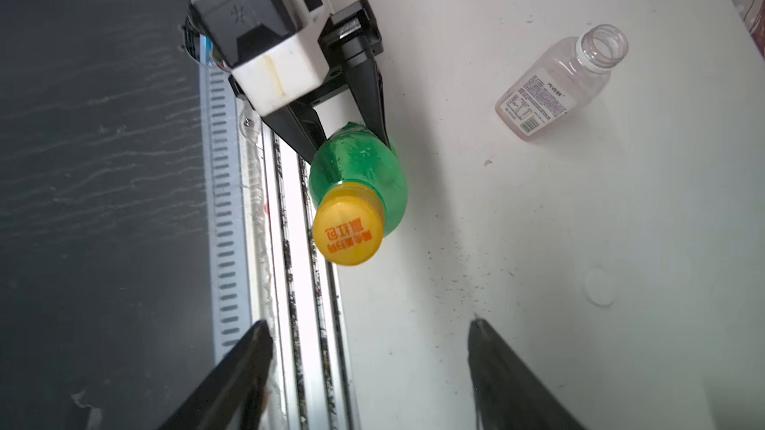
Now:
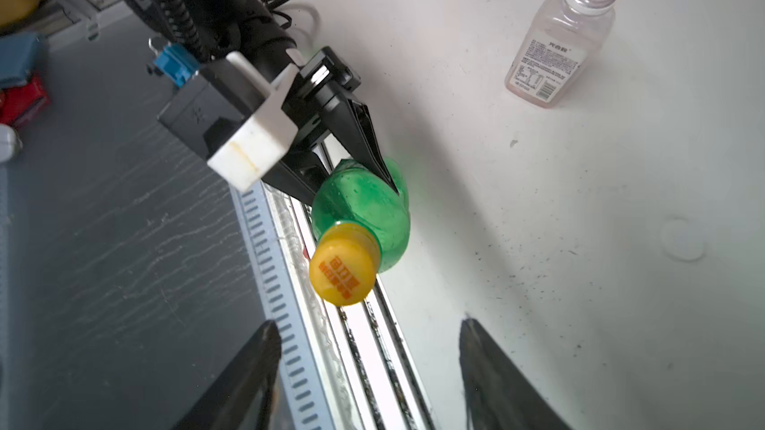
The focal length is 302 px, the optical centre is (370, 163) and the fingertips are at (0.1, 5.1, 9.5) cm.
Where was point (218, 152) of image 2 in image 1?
[248, 62]
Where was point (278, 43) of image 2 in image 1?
out of view
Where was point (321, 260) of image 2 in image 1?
[329, 214]
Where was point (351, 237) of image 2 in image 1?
[363, 198]
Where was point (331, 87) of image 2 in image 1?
[361, 41]
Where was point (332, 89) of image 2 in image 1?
[362, 44]
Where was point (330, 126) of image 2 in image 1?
[351, 82]
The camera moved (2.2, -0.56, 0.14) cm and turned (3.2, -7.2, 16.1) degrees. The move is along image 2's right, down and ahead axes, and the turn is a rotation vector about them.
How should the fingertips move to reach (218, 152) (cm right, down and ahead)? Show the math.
Same point in image 1: (248, 62)
Lens distortion: small
With the camera's turn undone = (248, 62) rotated by (-3.2, 7.2, -16.1) degrees = (272, 115)
Disparity in x = 272 - 218 = 54 px
Pixels from centre = 272 - 370 = -98 px
Depth = (focal length * move right - pixels from centre * move ahead) / disparity = (302 * 2.2 - (-98) * 0.14) / 54 = (664.4 - (-13.72)) / 54 = 678.12 / 54 = 12.6 cm
Right of the camera = (x - centre x) * depth / focal length = (218 - 370) * 12.6 / 302 = -6.3 cm
Down from the camera = (y - centre y) * depth / focal length = (152 - 163) * 12.6 / 302 = -0.5 cm
From the fingertips = (right, down, depth) - fingertips = (-6.3, -0.5, 12.6) - (0.1, 5.1, 9.5) = (-6.4, -5.6, 3.1) cm
Is that point where the fingertips would close? no
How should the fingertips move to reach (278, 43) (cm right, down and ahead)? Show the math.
Same point in image 1: out of view, so can't triangulate
Estimated depth ~ 21.5 cm
Right of the camera ~ -6.5 cm
Down from the camera ~ -8.0 cm
From the fingertips = (right, down, depth) - fingertips = (-6.5, -8.0, 21.5) - (0.1, 5.1, 9.5) = (-6.6, -13.1, 12.0) cm
Is that point where the fingertips would close? no
